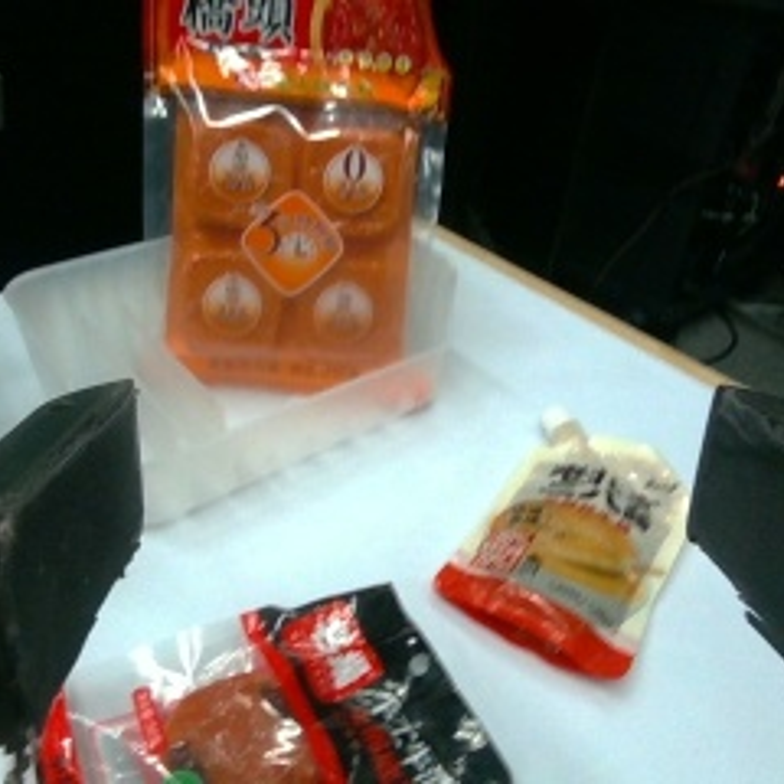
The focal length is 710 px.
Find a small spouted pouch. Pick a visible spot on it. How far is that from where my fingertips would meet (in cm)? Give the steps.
Where the fingertips would meet: pixel (400, 432), depth ≈ 11.2 cm
Small spouted pouch: pixel (566, 540), depth ≈ 34.6 cm
Forward = object depth - fingertip depth = 34.6 - 11.2 = 23.4 cm
Right of the fingertips ≈ 10.0 cm
Down from the fingertips ≈ 6.7 cm
Straight-line distance = √(forward² + right² + down²) = √(23.4² + 10.0² + 6.7²) = 26.3 cm
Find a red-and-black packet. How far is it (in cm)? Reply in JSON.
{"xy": [285, 700], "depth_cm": 27.2}
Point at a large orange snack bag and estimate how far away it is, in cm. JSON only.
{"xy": [295, 187], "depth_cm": 42.6}
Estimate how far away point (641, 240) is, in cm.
157.1
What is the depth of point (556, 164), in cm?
159.4
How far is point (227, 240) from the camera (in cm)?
43.0
